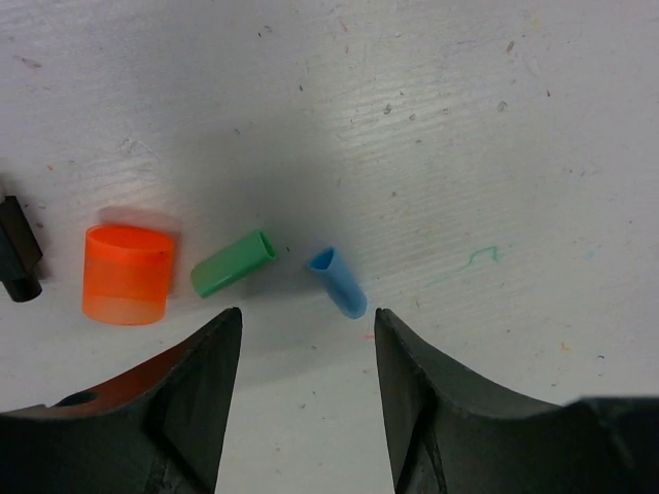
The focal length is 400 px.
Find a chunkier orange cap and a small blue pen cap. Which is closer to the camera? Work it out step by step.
Chunkier orange cap: at (129, 259), depth ≈ 12.7 cm
Small blue pen cap: at (327, 265), depth ≈ 15.5 cm
Depths: 12.7 < 15.5
Closer to the camera: chunkier orange cap
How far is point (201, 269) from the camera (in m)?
0.144
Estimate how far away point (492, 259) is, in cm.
17.6
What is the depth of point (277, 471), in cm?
22.8
